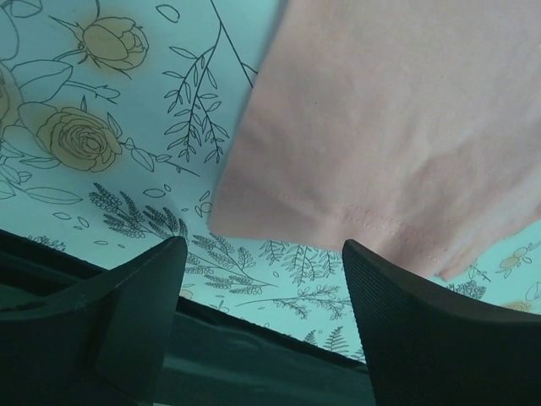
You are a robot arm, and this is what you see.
Depth of the surface at column 242, row 201 from the viewer? Use cm.
15.2 cm
Say the depth of the surface at column 47, row 315. Use cm.
6.2 cm
How far is the surface at column 124, row 288 from where the picture was taken? Use cm.
8.9 cm
How far away from the viewer does the surface at column 15, row 220 sit? Use cm.
14.2 cm
From where this photo was taken, how far away is the surface at column 481, row 208? Use cm.
17.7 cm
What's the camera depth reading for the surface at column 490, row 385? Use cm.
5.6 cm
